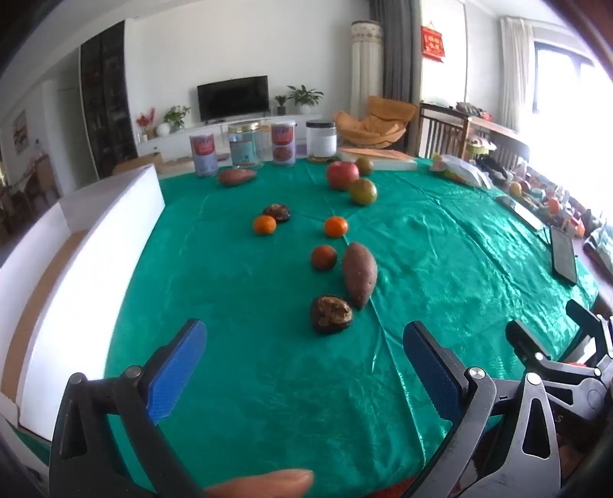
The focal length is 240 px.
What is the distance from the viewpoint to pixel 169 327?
236 mm

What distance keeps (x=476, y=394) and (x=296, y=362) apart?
0.170 metres

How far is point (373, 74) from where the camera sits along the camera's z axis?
2.145 metres

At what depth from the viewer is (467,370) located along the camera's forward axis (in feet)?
0.211

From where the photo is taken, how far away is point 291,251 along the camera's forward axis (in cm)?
33.6

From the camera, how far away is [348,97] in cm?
257.5

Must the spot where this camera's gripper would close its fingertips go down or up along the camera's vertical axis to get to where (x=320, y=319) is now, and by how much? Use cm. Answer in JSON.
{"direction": "down", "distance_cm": 2.6}

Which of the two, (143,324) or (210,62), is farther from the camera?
(210,62)

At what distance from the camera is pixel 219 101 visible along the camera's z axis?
2347mm

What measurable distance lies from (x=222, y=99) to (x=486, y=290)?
3.124m

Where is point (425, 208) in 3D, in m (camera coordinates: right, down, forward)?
(0.238, -0.089, 0.412)

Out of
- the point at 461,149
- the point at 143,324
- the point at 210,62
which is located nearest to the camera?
the point at 143,324

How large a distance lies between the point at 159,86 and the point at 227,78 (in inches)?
36.06

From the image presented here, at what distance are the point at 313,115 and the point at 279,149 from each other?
8.319ft

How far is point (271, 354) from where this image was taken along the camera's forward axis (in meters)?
0.208

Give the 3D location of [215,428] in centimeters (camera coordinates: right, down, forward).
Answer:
(-7.3, 14.6, 14.8)

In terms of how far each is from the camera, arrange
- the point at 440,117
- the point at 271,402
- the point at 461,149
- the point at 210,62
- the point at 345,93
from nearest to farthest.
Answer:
the point at 271,402 < the point at 461,149 < the point at 440,117 < the point at 210,62 < the point at 345,93

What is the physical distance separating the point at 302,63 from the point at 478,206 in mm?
2955

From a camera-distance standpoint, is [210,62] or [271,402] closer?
[271,402]

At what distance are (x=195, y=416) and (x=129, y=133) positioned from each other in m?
3.461

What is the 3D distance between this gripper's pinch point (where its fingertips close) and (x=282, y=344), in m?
0.103

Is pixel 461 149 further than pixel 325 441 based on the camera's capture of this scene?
Yes

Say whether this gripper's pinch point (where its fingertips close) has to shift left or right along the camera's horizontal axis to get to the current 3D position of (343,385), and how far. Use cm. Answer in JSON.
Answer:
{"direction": "right", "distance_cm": 3.4}

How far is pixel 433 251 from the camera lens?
0.307 m

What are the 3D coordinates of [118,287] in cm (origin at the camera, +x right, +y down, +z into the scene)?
(-25.3, 4.6, 24.8)

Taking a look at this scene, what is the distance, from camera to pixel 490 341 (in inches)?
7.10

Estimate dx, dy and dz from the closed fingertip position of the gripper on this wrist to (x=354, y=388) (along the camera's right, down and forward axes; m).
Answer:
(0.044, 0.079, 0.043)
